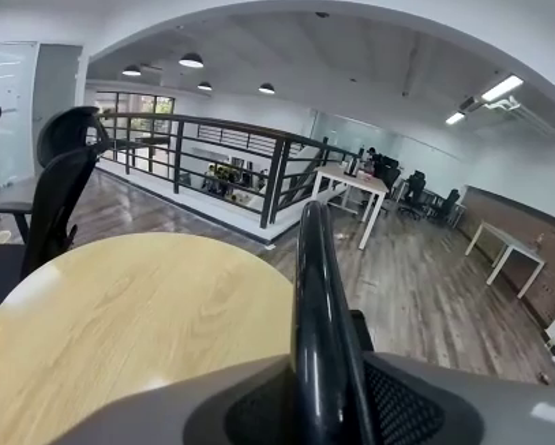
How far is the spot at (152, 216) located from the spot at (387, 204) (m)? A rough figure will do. Straight line: 4.82 meters.
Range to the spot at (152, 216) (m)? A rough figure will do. Close to 2.19 meters.
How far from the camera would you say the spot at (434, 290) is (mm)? Roughly 1662 millimeters from the viewpoint.
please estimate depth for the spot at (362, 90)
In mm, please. Roughly 4828 millimeters.
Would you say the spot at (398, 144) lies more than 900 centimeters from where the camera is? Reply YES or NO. NO
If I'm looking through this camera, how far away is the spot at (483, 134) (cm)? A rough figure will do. 369 centimeters or so.
